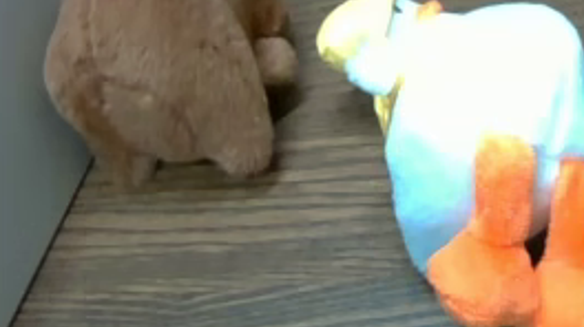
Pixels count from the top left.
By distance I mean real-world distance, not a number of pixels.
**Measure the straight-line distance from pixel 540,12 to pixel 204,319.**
15.6 centimetres.

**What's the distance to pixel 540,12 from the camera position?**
21.6 centimetres.

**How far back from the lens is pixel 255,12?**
30.9 centimetres.

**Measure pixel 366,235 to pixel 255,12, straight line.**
10.8 centimetres.

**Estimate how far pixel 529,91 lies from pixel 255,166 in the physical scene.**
12.2 centimetres.

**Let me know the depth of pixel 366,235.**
26.9 centimetres.

